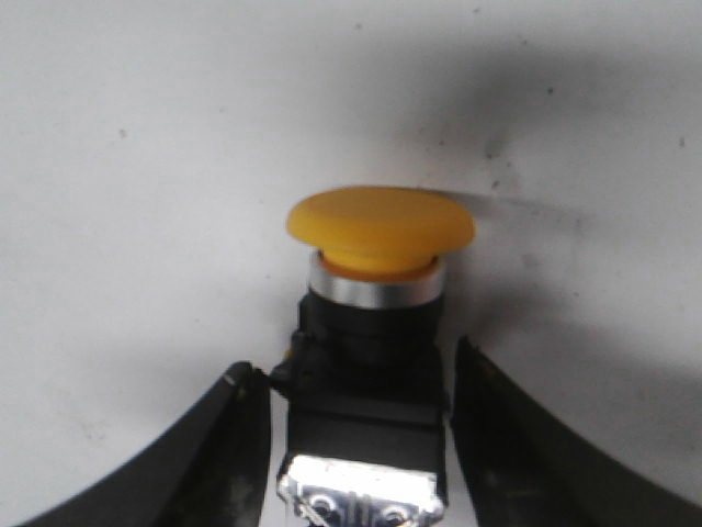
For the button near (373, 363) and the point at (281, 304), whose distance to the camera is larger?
The point at (281, 304)
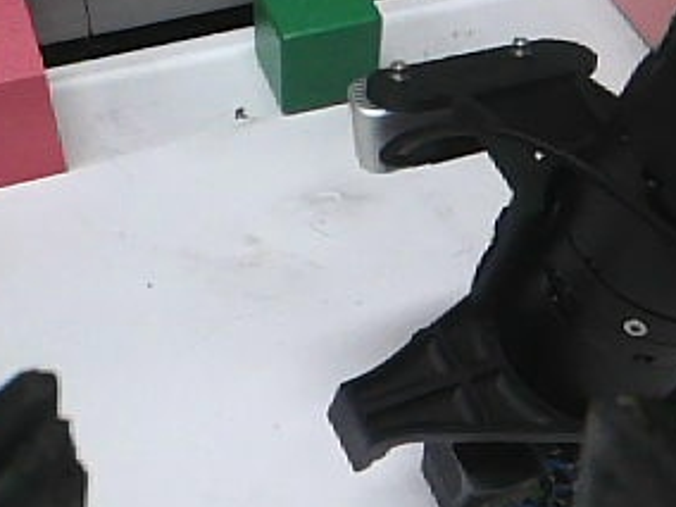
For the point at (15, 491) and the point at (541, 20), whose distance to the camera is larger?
The point at (541, 20)
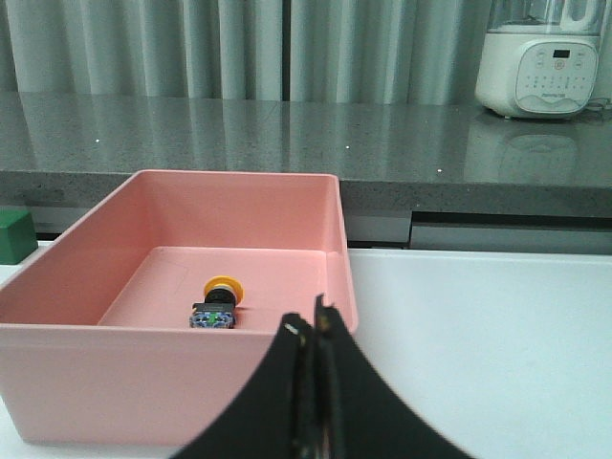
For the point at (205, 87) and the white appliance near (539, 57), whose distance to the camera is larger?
The point at (205, 87)
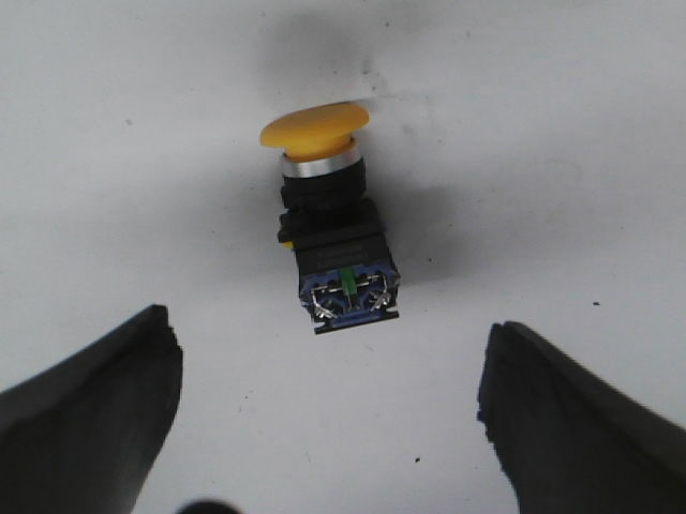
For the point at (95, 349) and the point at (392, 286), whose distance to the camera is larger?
The point at (392, 286)
